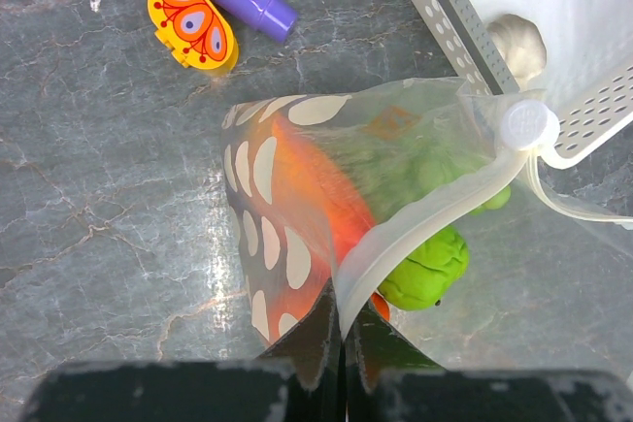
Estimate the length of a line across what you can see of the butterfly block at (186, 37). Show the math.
True size ≈ 5.3 cm
Opposite edges: (156, 37), (234, 37)
Size in pixels = 234 - 156 = 78 px
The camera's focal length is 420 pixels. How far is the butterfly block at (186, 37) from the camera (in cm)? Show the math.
Distance from the camera = focal length · true size / size in pixels = 420 · 5.3 / 78 = 28.5 cm
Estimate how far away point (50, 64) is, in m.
0.298
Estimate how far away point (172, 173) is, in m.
0.325
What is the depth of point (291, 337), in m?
0.093
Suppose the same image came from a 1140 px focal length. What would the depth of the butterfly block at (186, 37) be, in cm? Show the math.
Distance from the camera = focal length · true size / size in pixels = 1140 · 5.3 / 78 = 77.5 cm
